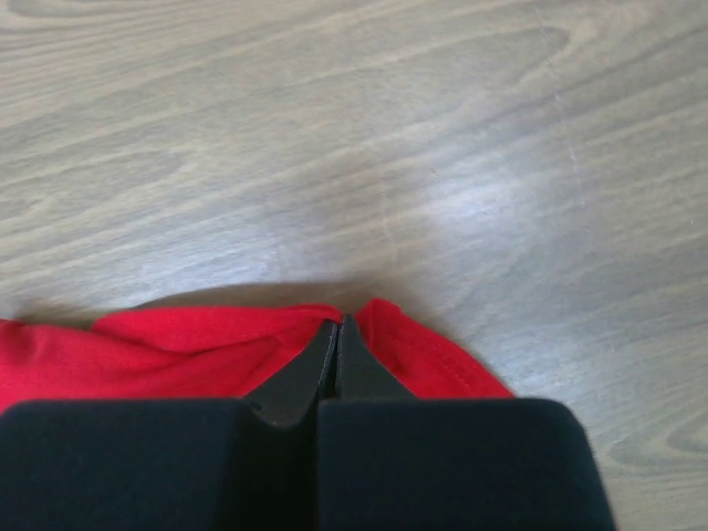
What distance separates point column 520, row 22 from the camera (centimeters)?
15.8 cm
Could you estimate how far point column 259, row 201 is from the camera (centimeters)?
17.1 cm
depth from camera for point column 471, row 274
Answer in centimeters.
16.8 cm
